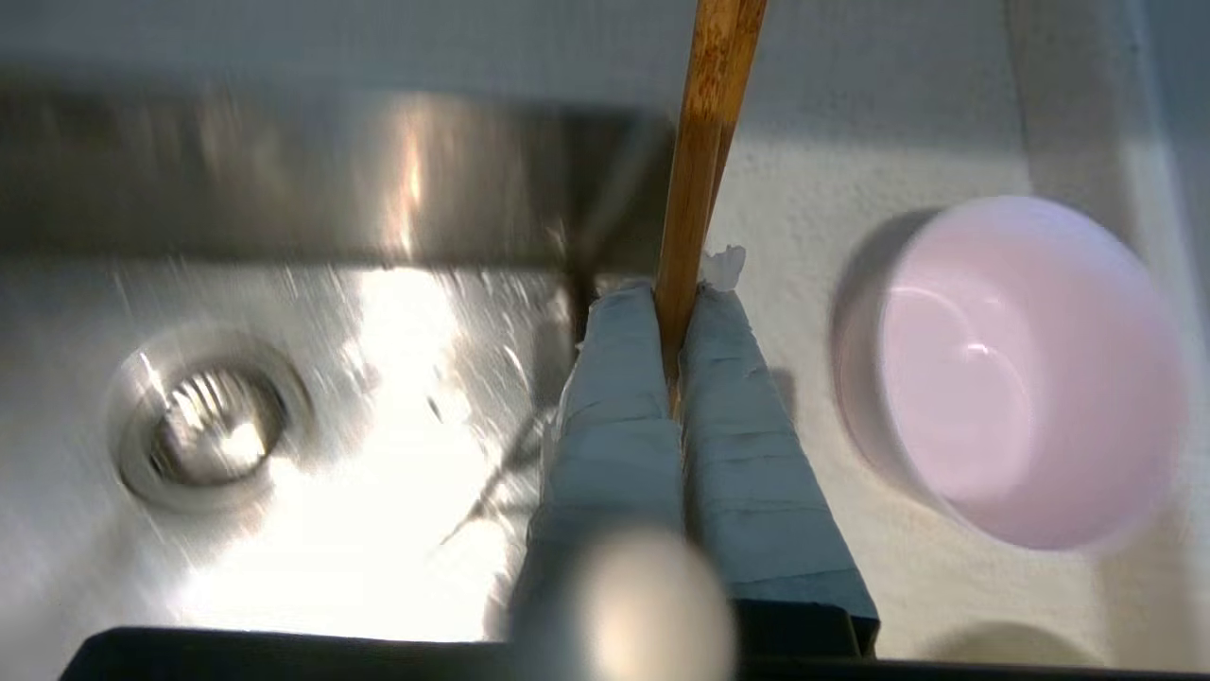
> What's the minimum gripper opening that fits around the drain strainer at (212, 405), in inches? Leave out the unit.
4.8
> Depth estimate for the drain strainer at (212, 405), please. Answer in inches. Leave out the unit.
15.8
